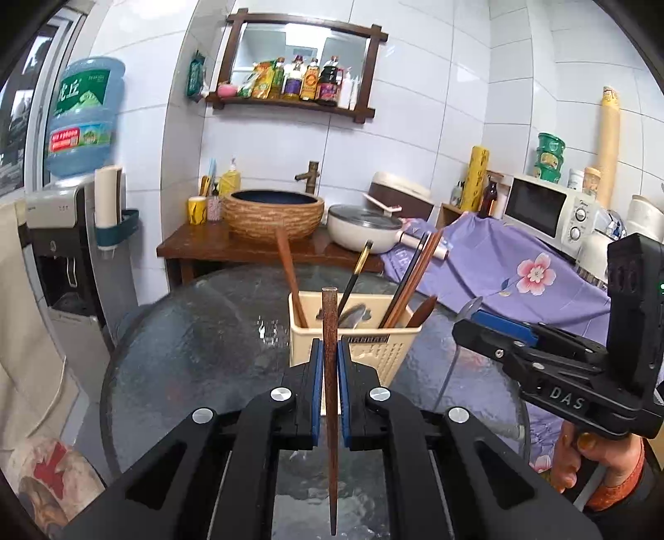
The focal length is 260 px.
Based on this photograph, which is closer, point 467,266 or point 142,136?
point 142,136

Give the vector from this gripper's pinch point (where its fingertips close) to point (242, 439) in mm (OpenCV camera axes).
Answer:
(-24, 9, -74)

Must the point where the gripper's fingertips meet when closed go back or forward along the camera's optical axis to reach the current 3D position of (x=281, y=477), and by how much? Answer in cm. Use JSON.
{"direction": "forward", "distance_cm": 9.4}

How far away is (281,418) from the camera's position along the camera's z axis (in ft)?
0.230

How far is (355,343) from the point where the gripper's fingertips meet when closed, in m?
0.133

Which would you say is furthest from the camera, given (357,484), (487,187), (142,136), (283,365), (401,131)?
(401,131)

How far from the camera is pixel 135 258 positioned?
2.518 feet

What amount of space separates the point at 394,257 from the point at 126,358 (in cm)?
86.0

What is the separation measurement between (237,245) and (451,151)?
121.0cm

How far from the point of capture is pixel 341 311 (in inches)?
12.10

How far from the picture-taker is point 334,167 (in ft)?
3.751

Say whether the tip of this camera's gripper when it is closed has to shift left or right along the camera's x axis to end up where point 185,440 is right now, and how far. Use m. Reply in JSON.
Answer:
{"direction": "left", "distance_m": 0.041}

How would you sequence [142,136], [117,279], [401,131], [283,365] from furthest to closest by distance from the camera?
1. [401,131]
2. [117,279]
3. [142,136]
4. [283,365]

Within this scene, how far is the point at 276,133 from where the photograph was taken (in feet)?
3.351

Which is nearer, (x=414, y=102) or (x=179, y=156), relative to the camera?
(x=179, y=156)

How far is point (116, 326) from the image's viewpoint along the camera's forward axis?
0.664 metres

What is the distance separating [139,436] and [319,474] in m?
0.237

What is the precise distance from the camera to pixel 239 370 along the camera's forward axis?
1.202ft

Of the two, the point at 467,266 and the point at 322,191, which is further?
the point at 322,191

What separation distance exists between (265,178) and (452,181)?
3.334ft

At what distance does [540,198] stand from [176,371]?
1.275 meters

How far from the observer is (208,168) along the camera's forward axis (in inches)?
40.42

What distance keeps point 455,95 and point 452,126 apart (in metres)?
0.201

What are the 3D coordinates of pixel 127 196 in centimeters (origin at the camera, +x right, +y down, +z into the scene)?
(-73.2, -29.8, 65.7)

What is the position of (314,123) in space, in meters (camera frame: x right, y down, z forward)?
(-0.078, -0.724, 1.028)

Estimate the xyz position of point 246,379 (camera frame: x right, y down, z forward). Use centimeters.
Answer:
(-12.9, 15.1, 35.2)

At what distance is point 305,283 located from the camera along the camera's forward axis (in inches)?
26.00
